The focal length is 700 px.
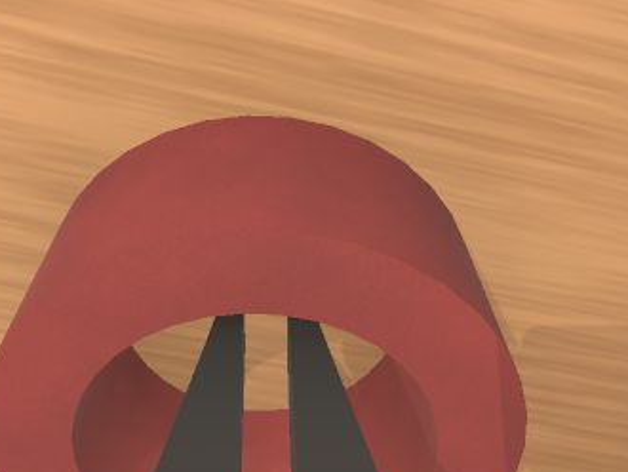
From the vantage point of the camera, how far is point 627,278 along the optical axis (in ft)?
0.609

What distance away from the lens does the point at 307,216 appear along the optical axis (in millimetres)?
122

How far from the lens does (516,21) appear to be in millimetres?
147

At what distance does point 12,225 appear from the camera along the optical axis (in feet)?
0.554

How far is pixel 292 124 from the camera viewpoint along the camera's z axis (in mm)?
153

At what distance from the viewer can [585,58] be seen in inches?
6.00

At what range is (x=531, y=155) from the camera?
16.5cm
